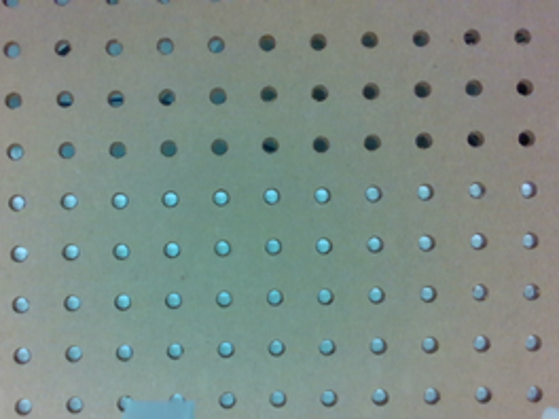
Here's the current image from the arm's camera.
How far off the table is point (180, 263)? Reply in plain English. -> It's 0.0 cm up.
